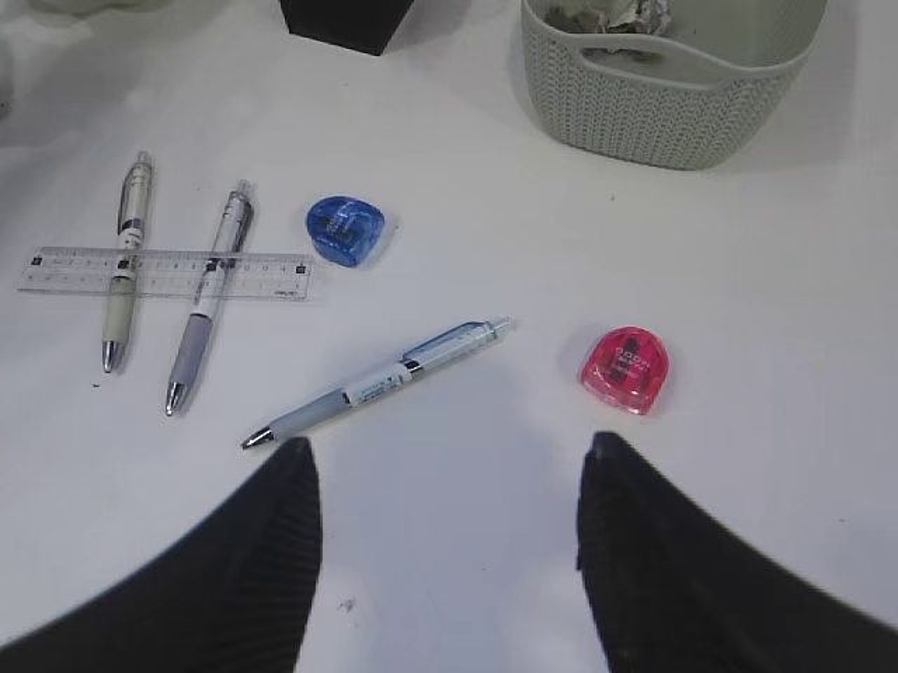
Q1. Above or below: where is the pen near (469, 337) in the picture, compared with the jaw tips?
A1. Above

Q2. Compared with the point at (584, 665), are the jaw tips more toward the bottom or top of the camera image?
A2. Top

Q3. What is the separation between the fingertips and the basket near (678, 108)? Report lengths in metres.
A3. 0.293m

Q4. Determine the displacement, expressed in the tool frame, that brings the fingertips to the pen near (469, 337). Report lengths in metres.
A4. Right: 0.017m, down: 0.087m, forward: 0.219m

